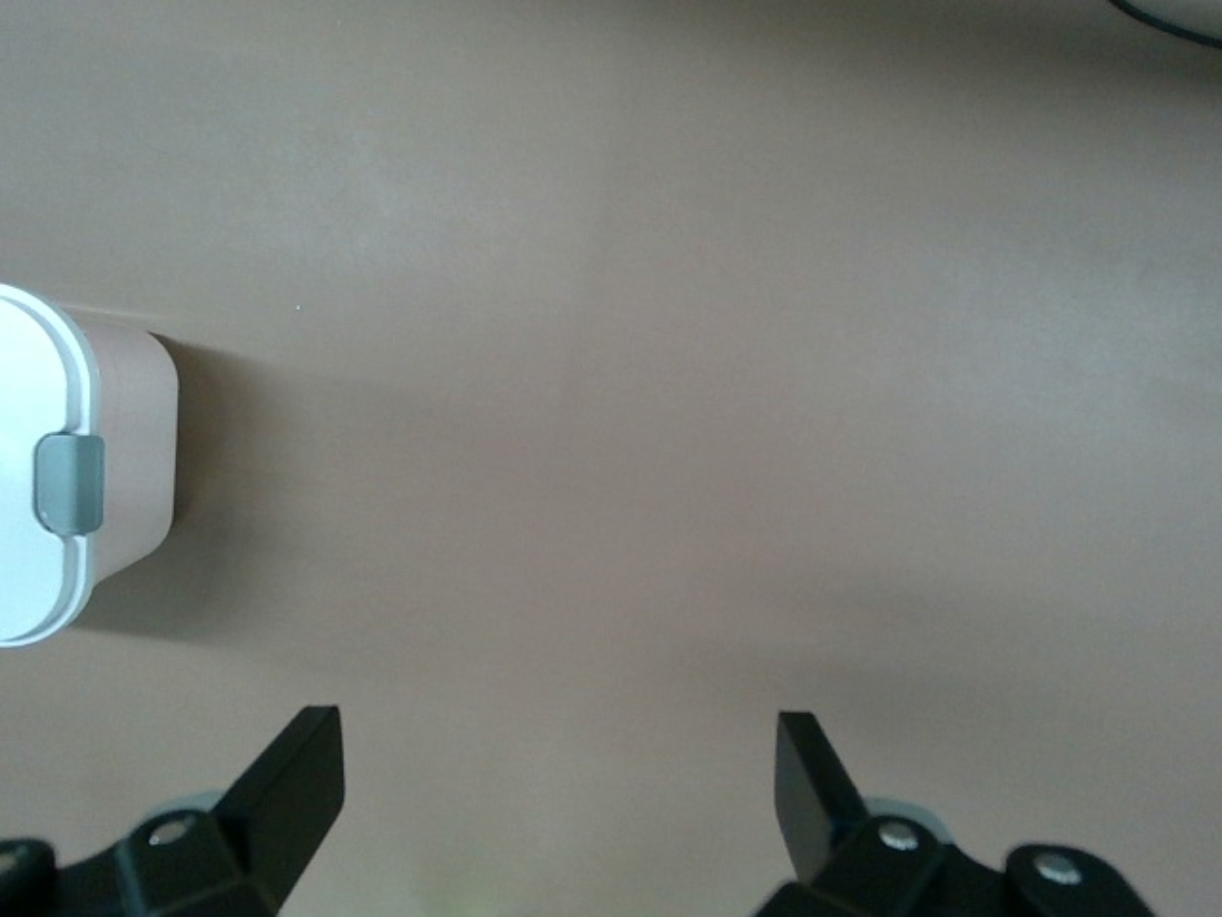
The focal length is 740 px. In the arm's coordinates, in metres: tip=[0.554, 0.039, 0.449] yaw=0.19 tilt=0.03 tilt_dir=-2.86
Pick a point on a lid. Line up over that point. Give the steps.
Lid: at (52, 457)
Spot straight below the gripper: (615, 468)
Error right in the image ≈ -0.344 m
Error up in the image ≈ 0.031 m
Image right, in the arm's axes = (cos(yaw), sin(yaw)) = (cos(0.19), sin(0.19)) = (0.982, 0.189)
Image up, in the arm's axes = (-sin(yaw), cos(yaw)) = (-0.189, 0.982)
Move = error right × image right + error up × image up = -0.344 × (0.982, 0.189) + 0.031 × (-0.189, 0.982) = (-0.344, -0.035) m
Goal = tip + move = (0.554, 0.039) + (-0.344, -0.035) = (0.210, 0.004) m
Length of the move = √((-0.344)² + (-0.035)²) = 0.346 m
Lined up before moving (within 0.02 m)? 0.346 ≥ 0.02, so no
